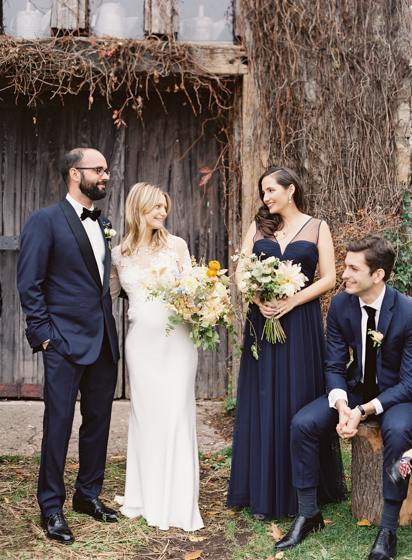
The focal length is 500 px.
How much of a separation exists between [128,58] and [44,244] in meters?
2.61

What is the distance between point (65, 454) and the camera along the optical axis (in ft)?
10.1

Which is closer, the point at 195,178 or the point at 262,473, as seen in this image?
the point at 262,473

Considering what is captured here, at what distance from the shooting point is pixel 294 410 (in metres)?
3.23

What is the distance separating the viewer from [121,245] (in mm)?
3438

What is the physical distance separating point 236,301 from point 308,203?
1.25m

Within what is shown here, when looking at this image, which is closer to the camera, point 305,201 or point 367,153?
point 305,201

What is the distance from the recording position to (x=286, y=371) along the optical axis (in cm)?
326

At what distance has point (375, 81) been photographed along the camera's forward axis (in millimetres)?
4961

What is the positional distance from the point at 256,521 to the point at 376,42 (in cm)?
449

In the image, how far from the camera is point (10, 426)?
4.73m

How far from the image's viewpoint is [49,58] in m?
4.70

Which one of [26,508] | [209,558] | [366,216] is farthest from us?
[366,216]

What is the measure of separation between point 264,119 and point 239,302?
187 centimetres

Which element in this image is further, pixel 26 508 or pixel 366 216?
pixel 366 216

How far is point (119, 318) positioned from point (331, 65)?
11.1 feet

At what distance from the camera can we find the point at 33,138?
5.26 meters

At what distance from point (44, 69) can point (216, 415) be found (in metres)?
3.81

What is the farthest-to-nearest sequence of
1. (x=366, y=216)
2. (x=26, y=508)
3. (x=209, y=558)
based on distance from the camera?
(x=366, y=216) > (x=26, y=508) > (x=209, y=558)

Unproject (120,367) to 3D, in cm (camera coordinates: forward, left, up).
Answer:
(539, 92, -95)

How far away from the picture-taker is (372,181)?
4.97m

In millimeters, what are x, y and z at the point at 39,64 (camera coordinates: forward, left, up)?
(4723, 1580, 2049)

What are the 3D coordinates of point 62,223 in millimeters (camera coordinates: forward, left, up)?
(3086, 892, 348)
